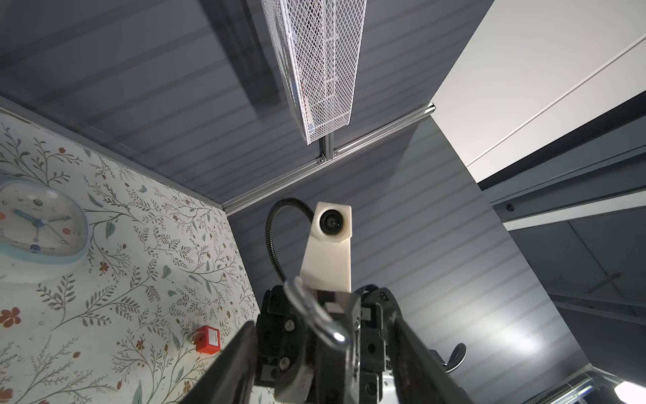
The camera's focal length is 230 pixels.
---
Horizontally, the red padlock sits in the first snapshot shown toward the left.
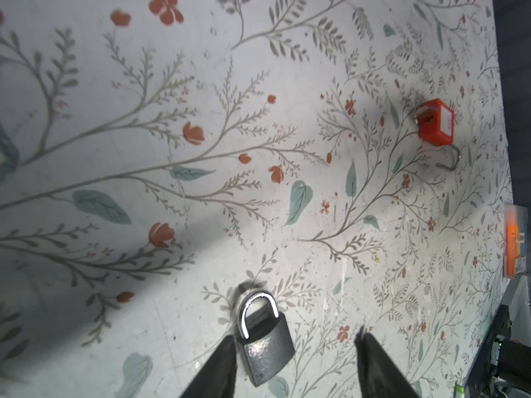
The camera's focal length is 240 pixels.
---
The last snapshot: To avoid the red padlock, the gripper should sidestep left.
